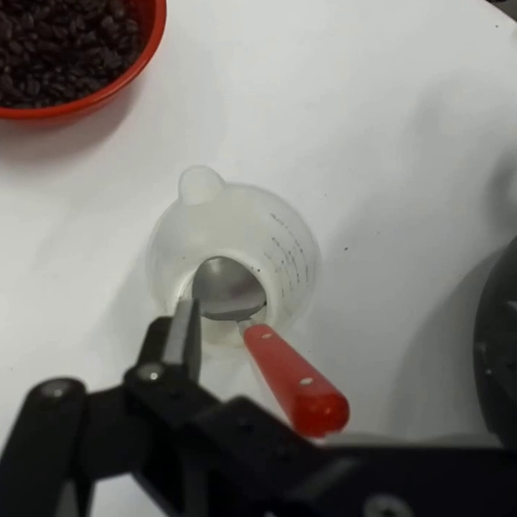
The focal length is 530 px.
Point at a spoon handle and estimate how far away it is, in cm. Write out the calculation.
Position in the image: (286, 374)
Endpoints: (272, 392), (314, 367)
Size in pixels = sqrt((314 - 272)**2 + (392 - 367)**2) = 49 px
Physical size ~ 1.7 cm
Depth = focal length * physical size / size in pixels = 530 * 1.7 / 49 = 18.4 cm
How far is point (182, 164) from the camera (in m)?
0.357
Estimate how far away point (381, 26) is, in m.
0.412
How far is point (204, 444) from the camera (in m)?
0.092
